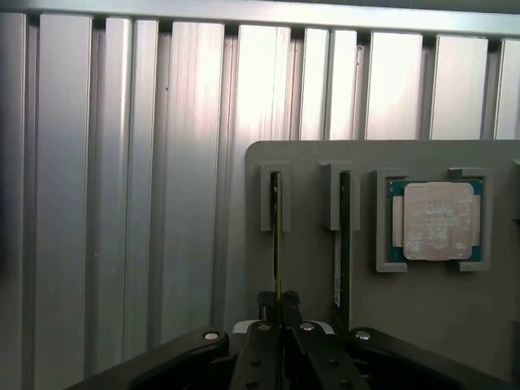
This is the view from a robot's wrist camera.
| breadth of the square silver processor at (438, 219) | 43 millimetres |
| the grey holder at (423, 317) camera depth | 190 millimetres |
| the ram at (277, 236) camera range | 164 millimetres |
